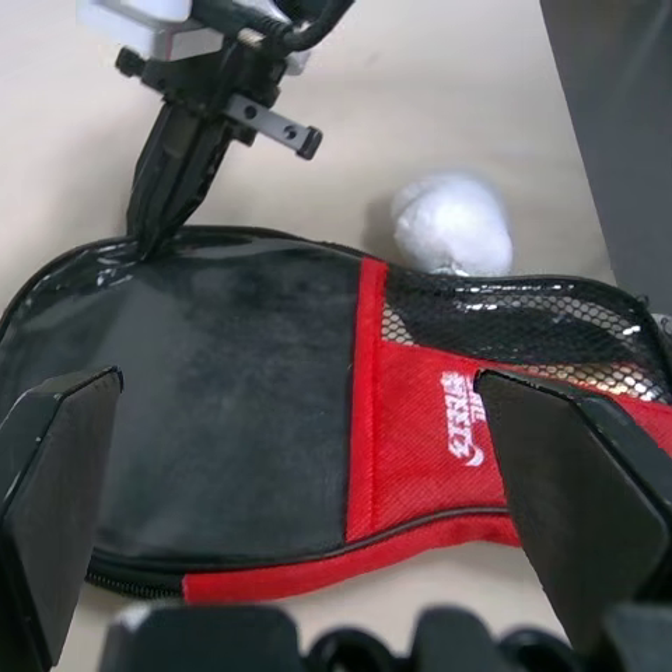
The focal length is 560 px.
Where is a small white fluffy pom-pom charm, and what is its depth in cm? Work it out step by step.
Pixel: (448, 217)
Edge pixels: (395, 224), (507, 224)
Size in the image = 507 - 395 = 112 px
Actual size ≈ 5.4 cm
Depth = focal length * actual size / size in the image = 560 * 5.4 / 112 = 27.0 cm
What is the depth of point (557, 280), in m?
0.24
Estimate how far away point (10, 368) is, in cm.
22.8
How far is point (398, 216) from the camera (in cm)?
28.6
